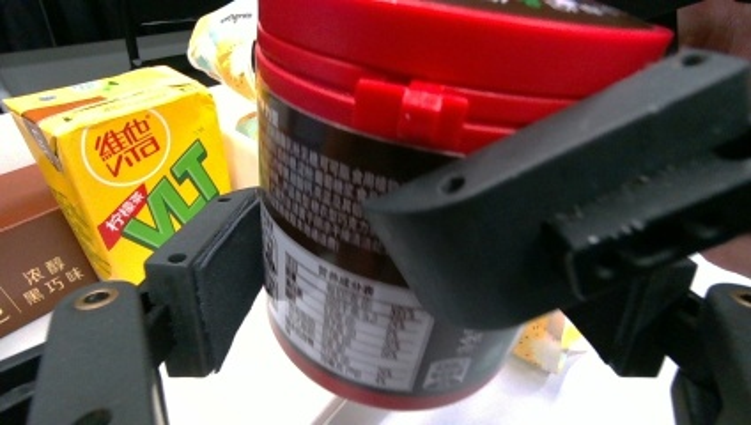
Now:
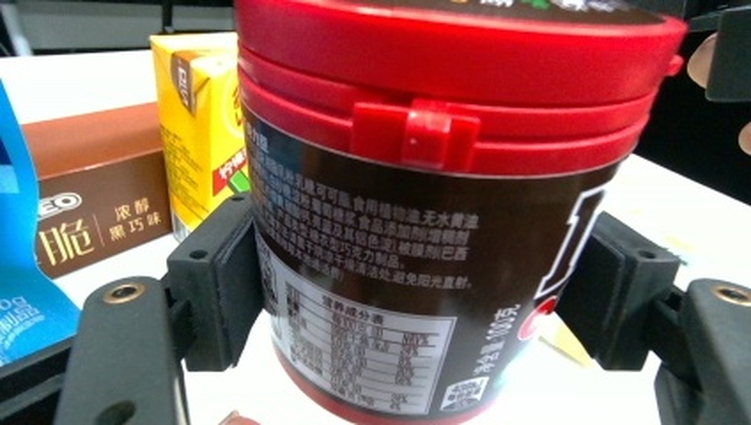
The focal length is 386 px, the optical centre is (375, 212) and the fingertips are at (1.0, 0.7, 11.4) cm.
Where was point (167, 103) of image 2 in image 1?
[43, 164]
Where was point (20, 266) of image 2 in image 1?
out of view
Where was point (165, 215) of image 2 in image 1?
[87, 268]
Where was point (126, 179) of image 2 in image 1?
[33, 241]
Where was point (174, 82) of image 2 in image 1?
[36, 143]
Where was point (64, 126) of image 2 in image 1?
out of view
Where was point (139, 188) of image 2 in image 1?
[48, 248]
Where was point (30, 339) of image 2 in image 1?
out of view
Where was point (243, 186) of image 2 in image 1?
[144, 233]
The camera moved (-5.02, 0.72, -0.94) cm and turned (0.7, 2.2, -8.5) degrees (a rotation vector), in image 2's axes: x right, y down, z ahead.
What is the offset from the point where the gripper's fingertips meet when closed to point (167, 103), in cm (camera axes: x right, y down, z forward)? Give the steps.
Same point in image 1: (43, 164)
Lens distortion: small
Without the rotation = (43, 164) rotated by (-0.7, -2.2, 8.5) degrees = (28, 116)
Disparity in x = 28 - 167 = -139 px
Pixels from centre = 28 - 375 = -347 px
Depth = (focal length * move right - pixels from centre * move ahead) / disparity = (386 * (-5.02) - (-347) * (-0.94)) / (-139) = (-1937.72 - 326.18) / (-139) = -2263.9 / (-139) = 16.3 cm
Right of the camera: about -8.9 cm
Down from the camera: about -4.7 cm
From the fingertips = (right, down, depth) - fingertips = (-8.9, -4.7, 16.3) - (1.0, 0.7, 11.4) = (-9.9, -5.4, 4.9) cm
Would closing now pinch that exact spot? no
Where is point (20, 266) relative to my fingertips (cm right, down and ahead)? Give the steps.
Same point in image 1: out of view, so can't triangulate
Estimated depth: about 12.0 cm
Right of the camera: about -11.2 cm
Down from the camera: about 1.7 cm
From the fingertips = (right, down, depth) - fingertips = (-11.2, 1.7, 12.0) - (1.0, 0.7, 11.4) = (-12.2, 1.0, 0.6) cm
Would closing now pinch that exact spot? no
